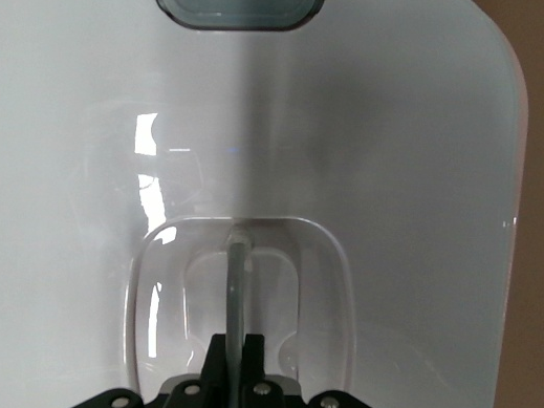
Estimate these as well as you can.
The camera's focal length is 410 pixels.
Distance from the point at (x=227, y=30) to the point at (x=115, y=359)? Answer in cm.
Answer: Approx. 17.8 cm.
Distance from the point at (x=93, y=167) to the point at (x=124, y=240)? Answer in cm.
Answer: Approx. 4.0 cm.
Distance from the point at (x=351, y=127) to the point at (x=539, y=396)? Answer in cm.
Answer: Approx. 35.5 cm.
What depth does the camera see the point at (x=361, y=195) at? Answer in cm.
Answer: Approx. 21.1 cm.
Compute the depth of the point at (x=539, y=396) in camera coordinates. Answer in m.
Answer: Approx. 0.385 m.
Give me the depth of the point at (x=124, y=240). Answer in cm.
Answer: Approx. 20.9 cm.
